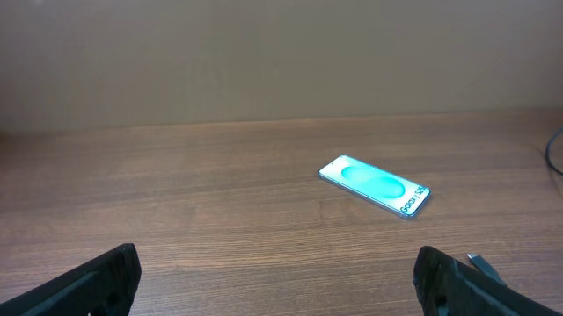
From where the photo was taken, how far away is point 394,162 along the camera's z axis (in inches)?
18.19

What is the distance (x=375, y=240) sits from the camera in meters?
0.321

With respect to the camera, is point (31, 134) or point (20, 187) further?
point (31, 134)

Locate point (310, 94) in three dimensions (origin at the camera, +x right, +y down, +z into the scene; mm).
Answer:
(60, -135, 596)

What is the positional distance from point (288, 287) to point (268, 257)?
0.041 meters

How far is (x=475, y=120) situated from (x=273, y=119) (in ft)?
1.403

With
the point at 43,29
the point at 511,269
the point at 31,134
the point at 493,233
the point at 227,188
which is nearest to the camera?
the point at 511,269

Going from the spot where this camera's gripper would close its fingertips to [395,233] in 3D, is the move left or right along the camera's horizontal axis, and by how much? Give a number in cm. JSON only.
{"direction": "right", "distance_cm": 13.2}

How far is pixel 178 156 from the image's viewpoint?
49.4cm

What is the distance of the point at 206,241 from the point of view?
0.325 m

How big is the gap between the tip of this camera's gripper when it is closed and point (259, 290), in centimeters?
19.9

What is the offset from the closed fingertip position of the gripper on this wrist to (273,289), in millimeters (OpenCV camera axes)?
(-8, 91, 177)

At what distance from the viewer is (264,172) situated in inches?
17.50

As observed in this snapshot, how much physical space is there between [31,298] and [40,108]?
68.4 centimetres

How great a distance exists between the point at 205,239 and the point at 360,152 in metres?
0.296

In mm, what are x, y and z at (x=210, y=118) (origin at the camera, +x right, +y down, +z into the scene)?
(-153, -87, 608)

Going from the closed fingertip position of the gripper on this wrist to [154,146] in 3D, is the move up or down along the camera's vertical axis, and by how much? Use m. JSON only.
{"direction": "up", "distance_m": 0.057}

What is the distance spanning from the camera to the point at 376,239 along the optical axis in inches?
12.70

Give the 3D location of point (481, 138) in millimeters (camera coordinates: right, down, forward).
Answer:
(373, -39, 529)

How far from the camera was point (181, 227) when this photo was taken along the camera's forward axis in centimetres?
34.4

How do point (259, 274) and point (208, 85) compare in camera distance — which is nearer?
point (259, 274)

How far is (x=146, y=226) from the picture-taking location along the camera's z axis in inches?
13.64

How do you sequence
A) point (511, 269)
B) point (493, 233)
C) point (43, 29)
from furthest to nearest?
point (43, 29) > point (493, 233) > point (511, 269)

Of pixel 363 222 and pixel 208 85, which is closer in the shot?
pixel 363 222

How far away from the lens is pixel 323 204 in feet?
1.232

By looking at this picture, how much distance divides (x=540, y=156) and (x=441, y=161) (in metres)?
0.173

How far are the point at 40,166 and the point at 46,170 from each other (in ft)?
0.078
